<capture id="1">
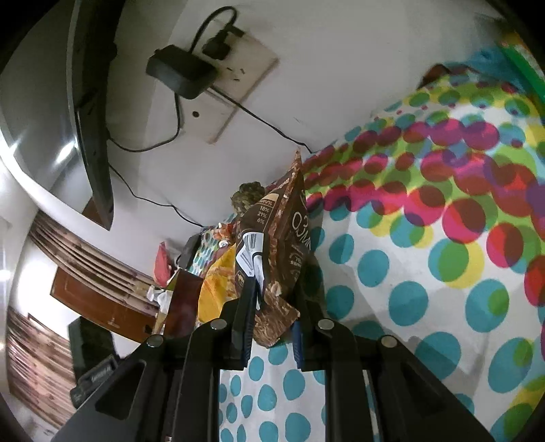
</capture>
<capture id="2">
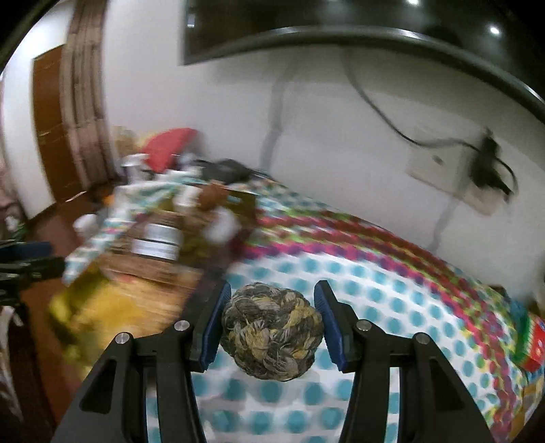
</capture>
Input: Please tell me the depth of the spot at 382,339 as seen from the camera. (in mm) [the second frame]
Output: 64 mm
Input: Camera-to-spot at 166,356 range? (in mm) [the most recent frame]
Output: 56 mm
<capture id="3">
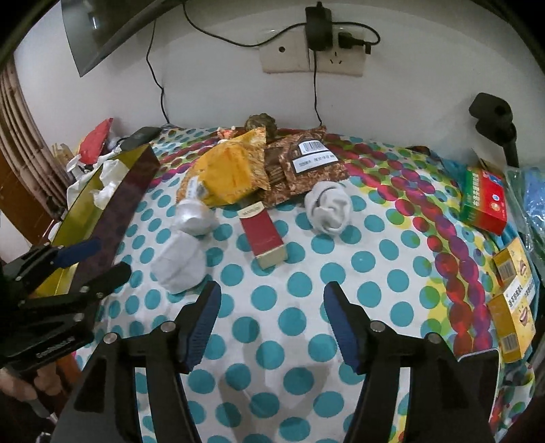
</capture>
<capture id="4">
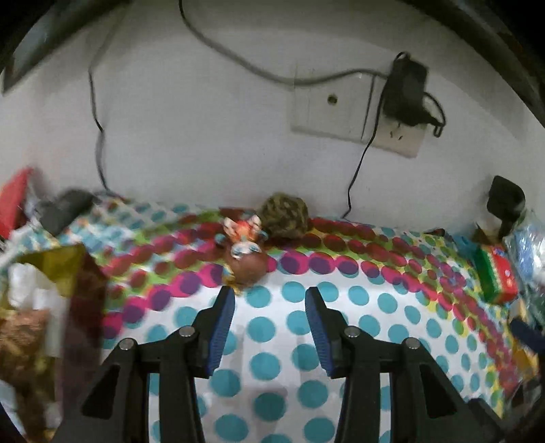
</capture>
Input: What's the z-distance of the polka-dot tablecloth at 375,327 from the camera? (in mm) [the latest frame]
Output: 167 mm
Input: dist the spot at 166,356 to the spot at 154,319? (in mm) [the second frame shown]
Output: 111 mm
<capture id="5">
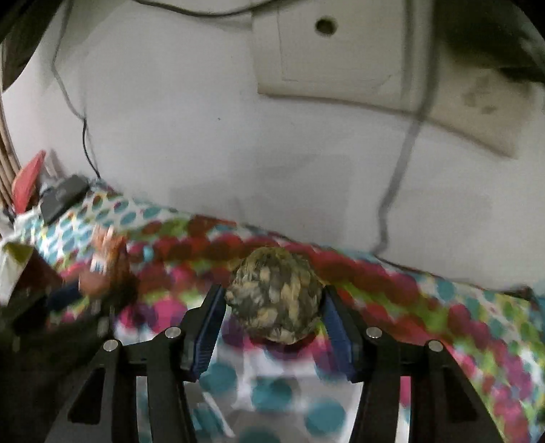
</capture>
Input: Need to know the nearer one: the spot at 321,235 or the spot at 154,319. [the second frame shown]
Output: the spot at 154,319
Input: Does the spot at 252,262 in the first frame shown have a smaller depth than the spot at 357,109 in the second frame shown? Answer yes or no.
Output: yes
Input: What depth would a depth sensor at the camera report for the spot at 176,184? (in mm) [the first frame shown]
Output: 413 mm
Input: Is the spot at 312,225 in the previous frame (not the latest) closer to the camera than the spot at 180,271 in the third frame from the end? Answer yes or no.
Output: no
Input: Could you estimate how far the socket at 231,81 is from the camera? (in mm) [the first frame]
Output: 188 mm
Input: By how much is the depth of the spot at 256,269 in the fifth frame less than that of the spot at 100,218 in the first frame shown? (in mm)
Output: 356 mm
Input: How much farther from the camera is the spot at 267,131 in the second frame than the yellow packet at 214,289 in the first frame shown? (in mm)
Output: 237 mm
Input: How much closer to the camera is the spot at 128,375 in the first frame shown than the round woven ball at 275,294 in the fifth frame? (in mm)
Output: 46 mm
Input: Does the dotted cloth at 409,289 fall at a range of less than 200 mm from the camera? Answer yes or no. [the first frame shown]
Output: yes
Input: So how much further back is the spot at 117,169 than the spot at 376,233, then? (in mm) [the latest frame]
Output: 87 mm
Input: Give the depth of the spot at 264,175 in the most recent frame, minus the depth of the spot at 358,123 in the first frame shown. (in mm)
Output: -41 mm
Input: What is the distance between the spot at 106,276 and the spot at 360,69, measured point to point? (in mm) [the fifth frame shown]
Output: 200 mm
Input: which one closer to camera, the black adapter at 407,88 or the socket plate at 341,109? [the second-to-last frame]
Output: the black adapter
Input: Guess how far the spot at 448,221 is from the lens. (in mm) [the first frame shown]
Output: 86 mm
